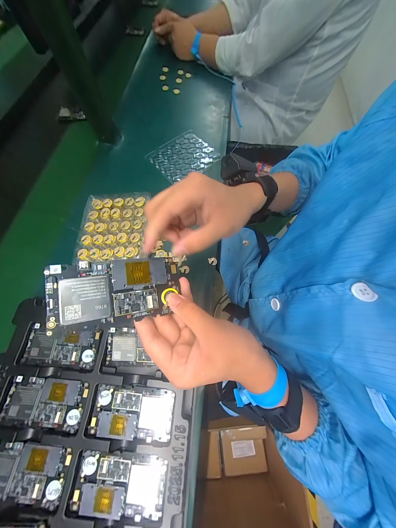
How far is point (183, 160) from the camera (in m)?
0.47
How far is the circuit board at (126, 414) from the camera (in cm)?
27.6
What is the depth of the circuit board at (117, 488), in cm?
24.7
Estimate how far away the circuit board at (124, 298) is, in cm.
18.3
